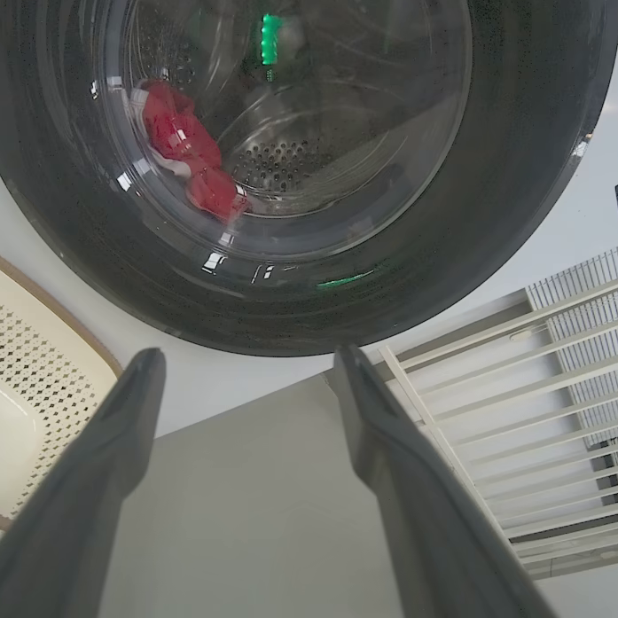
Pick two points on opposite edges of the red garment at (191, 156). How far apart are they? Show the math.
Actual span ≈ 16.2 cm
Edge pixels: (148, 83), (229, 222)
Span in pixels = √((229 − 148)² + (222 − 83)²) = 161 px
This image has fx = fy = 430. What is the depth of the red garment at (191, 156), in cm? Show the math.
Depth = focal length × actual span ÷ span in pixels = 430 × 16.2 ÷ 161 = 43.3 cm
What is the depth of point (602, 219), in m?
0.413
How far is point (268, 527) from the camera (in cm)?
94.3
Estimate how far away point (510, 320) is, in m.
1.625
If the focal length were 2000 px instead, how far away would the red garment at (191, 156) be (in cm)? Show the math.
Depth = focal length × actual span ÷ span in pixels = 2000 × 16.2 ÷ 161 = 201.2 cm
